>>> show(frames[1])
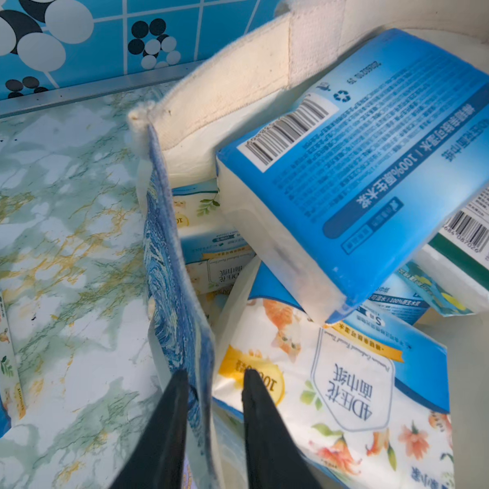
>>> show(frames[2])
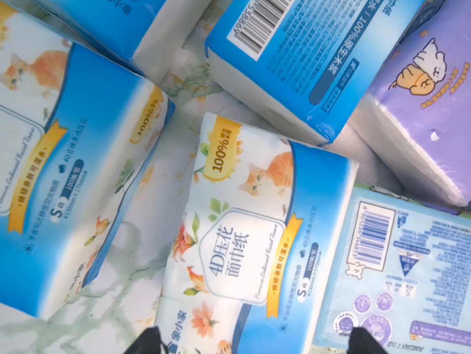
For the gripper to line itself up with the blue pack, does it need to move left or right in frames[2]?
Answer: right
